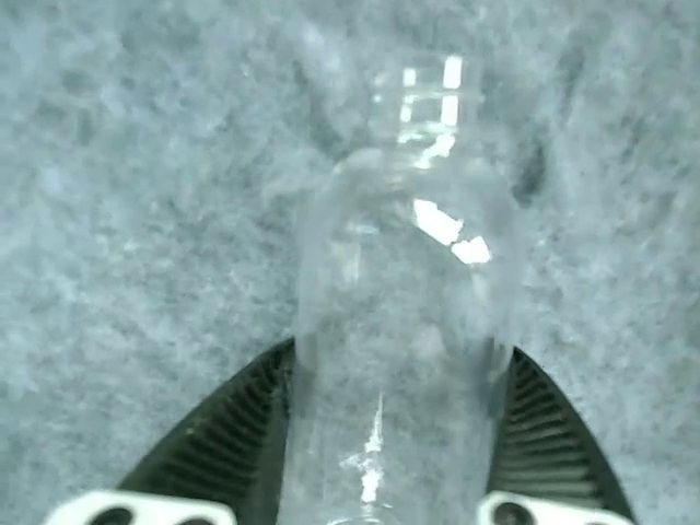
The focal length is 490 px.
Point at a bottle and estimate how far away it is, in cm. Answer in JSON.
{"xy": [409, 272], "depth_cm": 10.8}
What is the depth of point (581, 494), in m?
0.079
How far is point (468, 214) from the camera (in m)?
0.105
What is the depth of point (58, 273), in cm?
10.9
